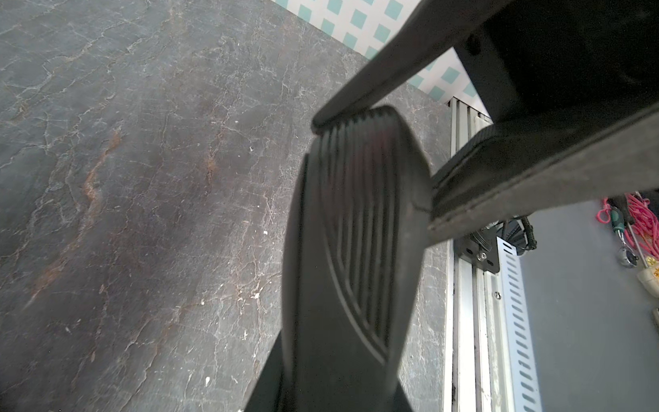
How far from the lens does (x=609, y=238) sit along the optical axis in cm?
55.9

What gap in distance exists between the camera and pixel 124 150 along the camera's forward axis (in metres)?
0.287

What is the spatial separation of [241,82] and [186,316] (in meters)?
0.317

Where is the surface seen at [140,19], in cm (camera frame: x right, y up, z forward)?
(-28.9, 26.7, 39.4)

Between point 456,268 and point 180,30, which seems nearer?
point 456,268

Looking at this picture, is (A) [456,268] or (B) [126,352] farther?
(A) [456,268]

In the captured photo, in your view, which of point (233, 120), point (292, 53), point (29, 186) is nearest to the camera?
point (29, 186)

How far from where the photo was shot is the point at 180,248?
0.260 m

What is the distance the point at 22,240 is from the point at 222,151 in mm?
187

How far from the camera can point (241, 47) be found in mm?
447

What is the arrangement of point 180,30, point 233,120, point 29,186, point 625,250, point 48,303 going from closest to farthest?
point 48,303 → point 29,186 → point 233,120 → point 180,30 → point 625,250

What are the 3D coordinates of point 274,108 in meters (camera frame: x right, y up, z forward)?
(-0.083, 0.139, 0.401)

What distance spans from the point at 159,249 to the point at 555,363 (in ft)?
1.578

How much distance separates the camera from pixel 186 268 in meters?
0.254

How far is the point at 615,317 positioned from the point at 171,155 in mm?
688

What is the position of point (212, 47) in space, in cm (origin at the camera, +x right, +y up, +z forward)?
(-18.9, 23.9, 42.0)

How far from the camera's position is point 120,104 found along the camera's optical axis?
12.28 inches

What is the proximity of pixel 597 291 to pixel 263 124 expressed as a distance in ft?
1.958

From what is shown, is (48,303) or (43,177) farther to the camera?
(43,177)

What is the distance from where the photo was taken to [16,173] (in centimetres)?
24.1

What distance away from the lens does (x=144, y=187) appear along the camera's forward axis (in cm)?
27.5

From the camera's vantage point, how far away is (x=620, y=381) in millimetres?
378

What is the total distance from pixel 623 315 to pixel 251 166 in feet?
2.047
